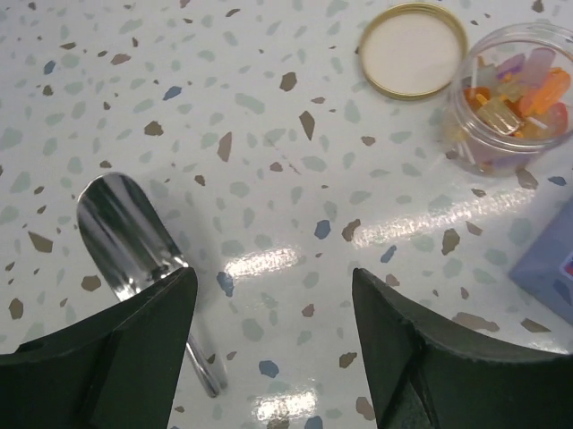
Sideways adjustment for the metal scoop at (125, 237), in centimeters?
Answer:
left 11.0 cm
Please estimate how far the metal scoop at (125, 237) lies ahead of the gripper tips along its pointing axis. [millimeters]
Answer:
75 mm
